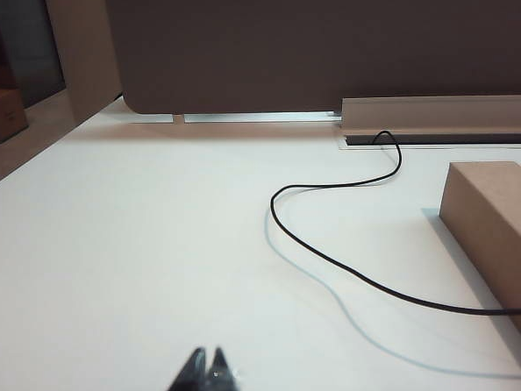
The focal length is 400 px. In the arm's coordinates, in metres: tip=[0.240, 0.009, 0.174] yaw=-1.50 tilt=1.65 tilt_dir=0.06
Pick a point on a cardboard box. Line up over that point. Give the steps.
Cardboard box: pixel (486, 221)
Where the gripper would land: below the picture
Error right in the picture ≈ 0.213 m
Error up in the picture ≈ 0.245 m
Picture right, in the arm's axes = (cos(yaw), sin(yaw)) = (cos(-1.50), sin(-1.50)) = (0.071, -0.997)
Picture up, in the arm's axes = (-sin(yaw), cos(yaw)) = (0.997, 0.071)
Move = error right × picture right + error up × picture up = 0.213 × (0.071, -0.997) + 0.245 × (0.997, 0.071) = (0.259, -0.195) m
New position = tip + move = (0.240, 0.009) + (0.259, -0.195) = (0.499, -0.186) m
Length of the move = √(0.259² + (-0.195)²) = 0.324 m
Lined up before moving (within 0.02 m)? 0.324 ≥ 0.02, so no
